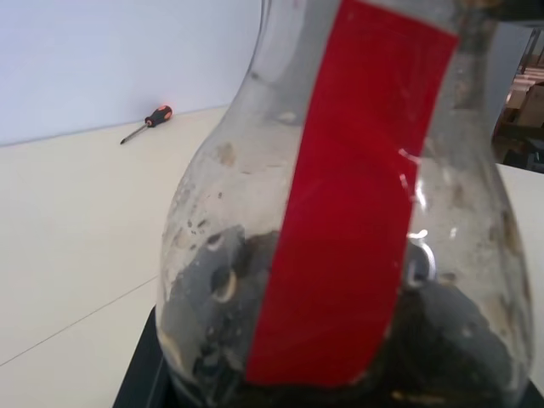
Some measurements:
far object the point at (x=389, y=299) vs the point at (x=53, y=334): The point at (x=53, y=334).
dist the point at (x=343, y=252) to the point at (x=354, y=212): 1.2 centimeters.
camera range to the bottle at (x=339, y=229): 6.9 centimeters.
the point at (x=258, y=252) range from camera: 7.1 centimeters.
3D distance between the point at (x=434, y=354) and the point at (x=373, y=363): 1.1 centimeters.
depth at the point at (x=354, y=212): 7.3 centimeters.
